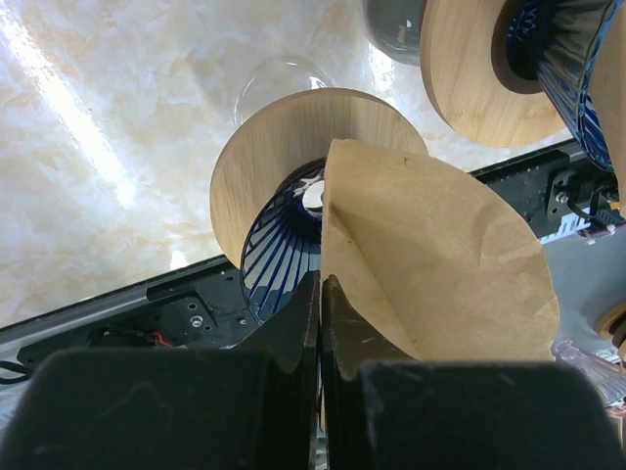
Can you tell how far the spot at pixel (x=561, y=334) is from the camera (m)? 0.667m
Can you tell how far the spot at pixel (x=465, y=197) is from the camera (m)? 0.144m
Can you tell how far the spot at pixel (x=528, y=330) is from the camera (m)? 0.142m
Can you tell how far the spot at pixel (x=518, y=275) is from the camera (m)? 0.144m
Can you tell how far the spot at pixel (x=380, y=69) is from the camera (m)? 0.311m
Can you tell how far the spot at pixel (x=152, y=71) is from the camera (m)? 0.273m
